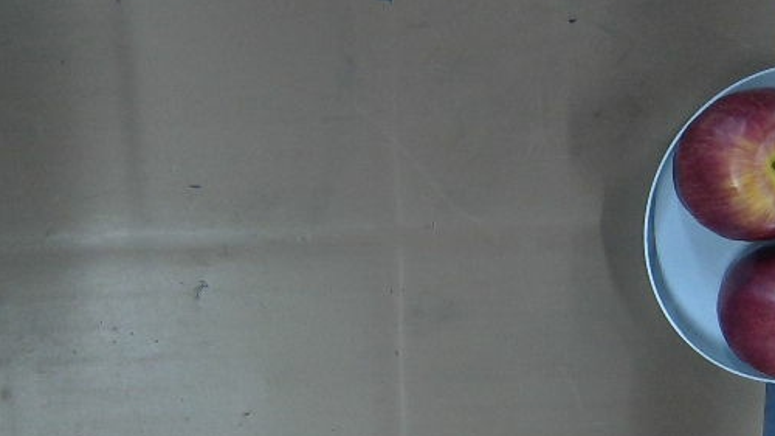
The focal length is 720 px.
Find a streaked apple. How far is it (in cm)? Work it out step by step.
Position in the image: (760, 157)
Edges: (758, 89), (758, 239)
Apparent size = 239 - 89 = 150 px
Real size ≈ 7.5 cm
Distance from the camera = focal length * real size / apparent size = 720 * 7.5 / 150 = 36.0 cm
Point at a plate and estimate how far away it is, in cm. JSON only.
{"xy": [687, 258], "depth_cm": 41.7}
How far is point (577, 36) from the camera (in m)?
0.408
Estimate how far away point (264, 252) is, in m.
0.427
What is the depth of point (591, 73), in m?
0.411
